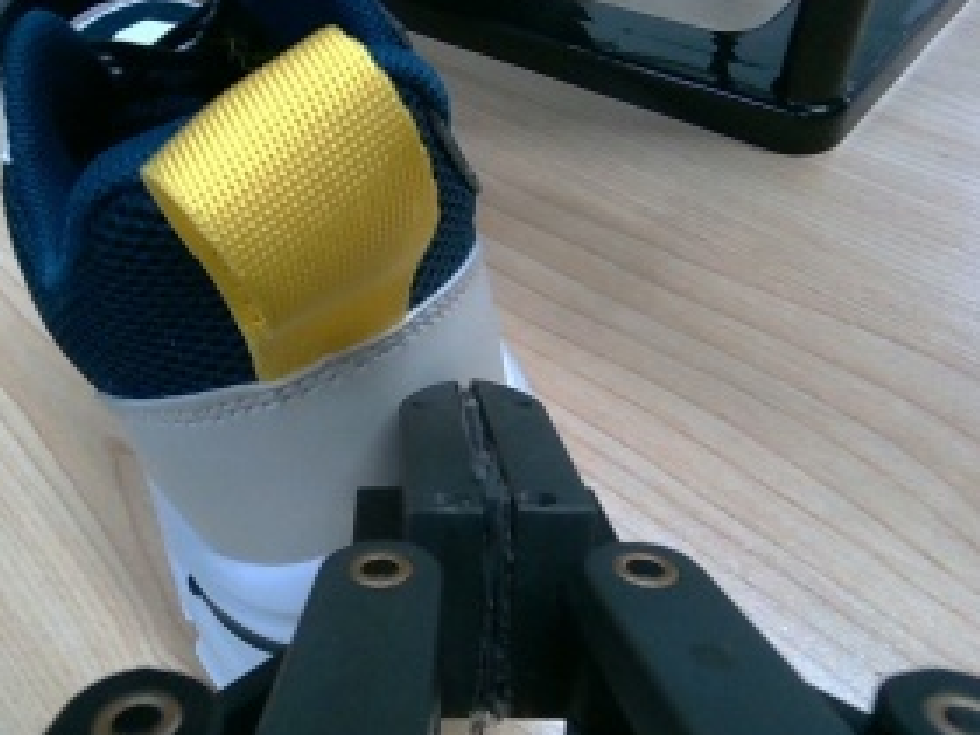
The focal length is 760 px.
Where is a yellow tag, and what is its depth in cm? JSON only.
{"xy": [292, 183], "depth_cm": 7.8}
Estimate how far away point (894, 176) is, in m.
0.20
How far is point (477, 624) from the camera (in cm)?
7.9
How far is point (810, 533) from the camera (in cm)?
14.8
